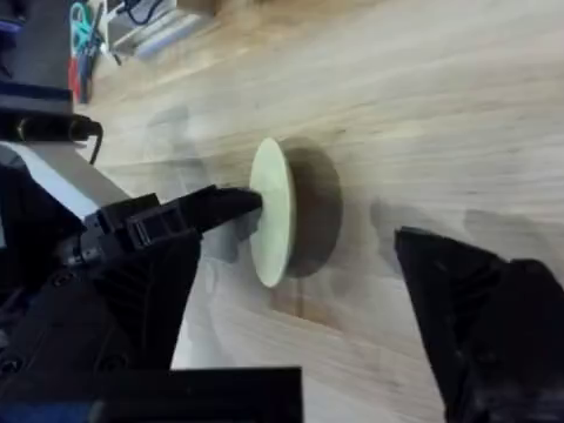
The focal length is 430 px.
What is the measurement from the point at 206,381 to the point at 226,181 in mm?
333

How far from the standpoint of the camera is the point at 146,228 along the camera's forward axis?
33.8cm

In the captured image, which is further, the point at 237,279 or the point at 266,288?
the point at 237,279

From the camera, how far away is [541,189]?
0.695ft

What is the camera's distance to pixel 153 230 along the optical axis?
1.105 feet

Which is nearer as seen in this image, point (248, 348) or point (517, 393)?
point (517, 393)

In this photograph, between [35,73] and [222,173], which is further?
[35,73]

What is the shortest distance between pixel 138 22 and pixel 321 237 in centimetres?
32.3

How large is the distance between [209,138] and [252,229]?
4.63 inches

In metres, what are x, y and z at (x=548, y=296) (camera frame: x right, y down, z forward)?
(0.078, 0.025, 0.124)

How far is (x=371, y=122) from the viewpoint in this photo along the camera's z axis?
28.9 centimetres

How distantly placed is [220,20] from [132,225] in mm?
222

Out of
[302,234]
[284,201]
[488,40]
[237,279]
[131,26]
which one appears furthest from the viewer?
[131,26]

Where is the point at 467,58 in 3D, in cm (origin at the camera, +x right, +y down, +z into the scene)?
(10.4, -8.7, 23.8)

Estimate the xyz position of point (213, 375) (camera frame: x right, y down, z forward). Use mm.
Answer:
(-16, 37, 99)

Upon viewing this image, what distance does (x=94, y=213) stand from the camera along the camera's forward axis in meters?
0.346

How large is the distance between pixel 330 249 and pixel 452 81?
14.3cm

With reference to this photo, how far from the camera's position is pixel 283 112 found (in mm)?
355

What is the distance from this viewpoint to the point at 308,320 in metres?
0.342

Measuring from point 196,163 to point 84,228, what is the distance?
0.128m

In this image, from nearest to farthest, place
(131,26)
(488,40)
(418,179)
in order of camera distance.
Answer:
(488,40) < (418,179) < (131,26)

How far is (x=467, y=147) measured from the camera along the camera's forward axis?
239mm

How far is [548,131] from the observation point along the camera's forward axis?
20.9 centimetres
